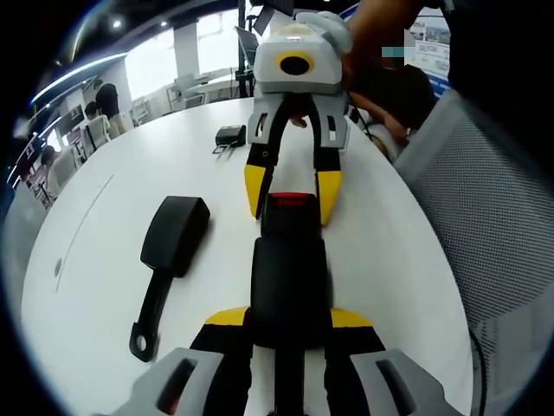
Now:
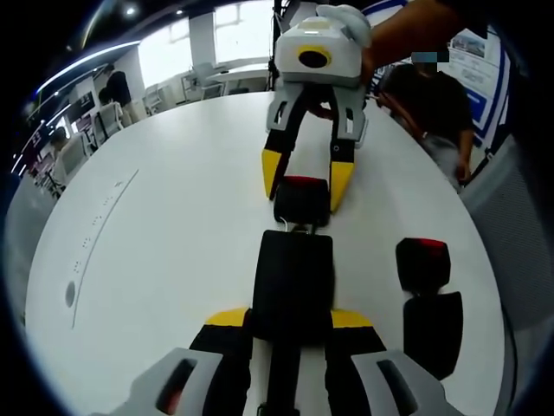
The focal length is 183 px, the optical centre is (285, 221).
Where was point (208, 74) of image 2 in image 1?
[189, 86]
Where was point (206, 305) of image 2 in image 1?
[132, 247]
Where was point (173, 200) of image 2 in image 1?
[132, 188]
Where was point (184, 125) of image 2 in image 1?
[154, 134]
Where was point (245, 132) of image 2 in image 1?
[193, 135]
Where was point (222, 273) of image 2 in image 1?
[146, 227]
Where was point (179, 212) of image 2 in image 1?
[133, 194]
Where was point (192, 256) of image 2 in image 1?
[133, 219]
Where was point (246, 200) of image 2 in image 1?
[174, 181]
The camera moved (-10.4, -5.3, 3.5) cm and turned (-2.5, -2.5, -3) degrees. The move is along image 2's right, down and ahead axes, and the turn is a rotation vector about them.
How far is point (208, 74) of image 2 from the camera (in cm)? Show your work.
Match in image 1: (189, 86)
Lens distortion: too large to triangulate
Depth ≈ 140.1 cm
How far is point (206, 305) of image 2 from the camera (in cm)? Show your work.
Match in image 1: (132, 247)
Lens distortion: too large to triangulate
Depth ≈ 12.5 cm
